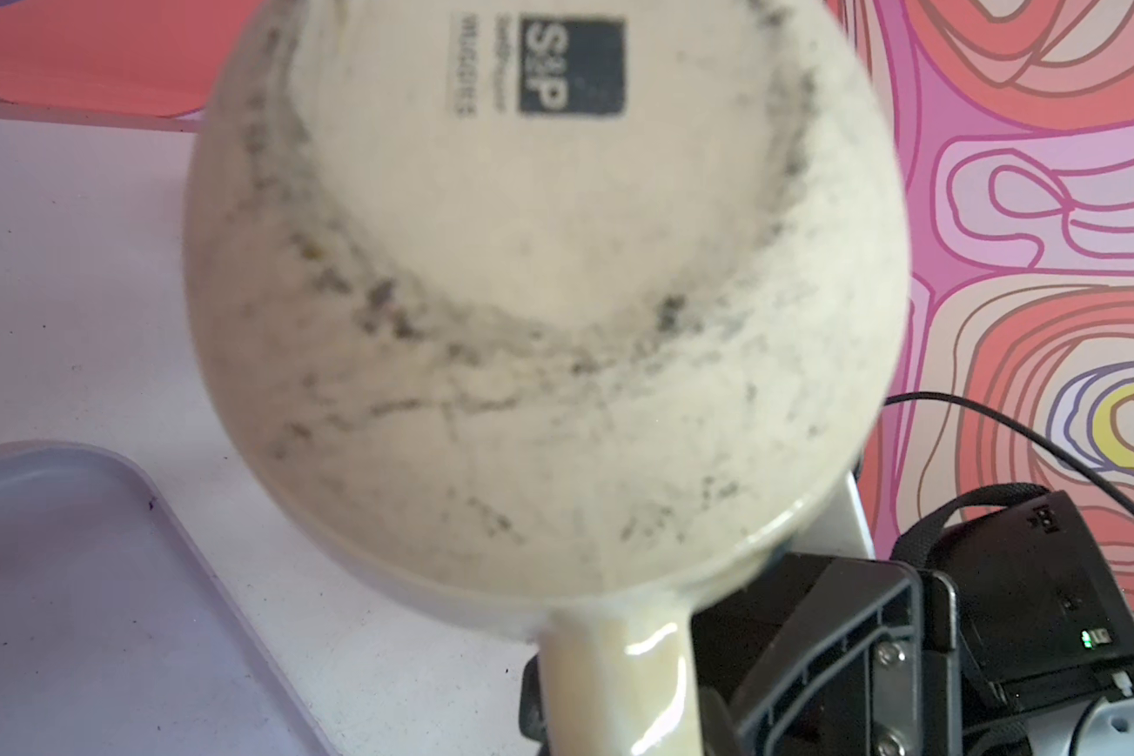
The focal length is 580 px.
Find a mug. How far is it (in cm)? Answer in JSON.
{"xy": [546, 244], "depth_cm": 5.3}
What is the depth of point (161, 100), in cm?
45.9
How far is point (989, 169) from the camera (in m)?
0.511
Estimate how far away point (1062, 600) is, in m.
0.209
